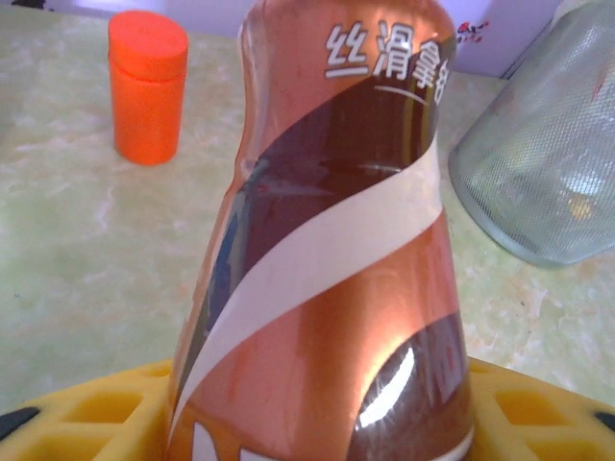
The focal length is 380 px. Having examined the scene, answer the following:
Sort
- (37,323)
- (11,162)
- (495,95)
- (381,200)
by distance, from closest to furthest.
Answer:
(381,200) → (37,323) → (11,162) → (495,95)

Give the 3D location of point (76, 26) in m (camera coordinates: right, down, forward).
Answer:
(-0.238, -0.210, 0.385)

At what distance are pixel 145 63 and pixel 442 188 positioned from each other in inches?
13.80

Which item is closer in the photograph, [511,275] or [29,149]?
[29,149]

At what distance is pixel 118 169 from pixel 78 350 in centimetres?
15.0

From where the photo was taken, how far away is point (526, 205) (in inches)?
15.79

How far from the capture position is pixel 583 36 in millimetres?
322

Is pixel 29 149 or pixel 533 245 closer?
pixel 29 149

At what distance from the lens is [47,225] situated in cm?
26.9

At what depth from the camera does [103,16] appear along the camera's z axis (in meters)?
0.420

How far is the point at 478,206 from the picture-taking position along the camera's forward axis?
1.448ft

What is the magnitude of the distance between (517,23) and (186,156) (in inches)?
24.97

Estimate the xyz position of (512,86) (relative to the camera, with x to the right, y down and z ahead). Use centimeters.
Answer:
(22.1, -15.4, 40.2)

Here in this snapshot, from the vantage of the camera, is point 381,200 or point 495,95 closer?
point 381,200

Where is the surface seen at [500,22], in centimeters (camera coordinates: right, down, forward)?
(32.7, -35.2, 63.4)

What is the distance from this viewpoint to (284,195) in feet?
0.170

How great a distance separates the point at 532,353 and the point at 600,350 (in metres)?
0.103

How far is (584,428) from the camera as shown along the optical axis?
56 mm

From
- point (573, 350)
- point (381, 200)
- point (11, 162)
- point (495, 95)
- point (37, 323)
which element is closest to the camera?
point (381, 200)

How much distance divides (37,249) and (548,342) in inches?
18.26

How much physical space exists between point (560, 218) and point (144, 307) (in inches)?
15.82

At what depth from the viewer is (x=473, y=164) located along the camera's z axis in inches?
17.48

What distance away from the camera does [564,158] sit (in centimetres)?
35.7
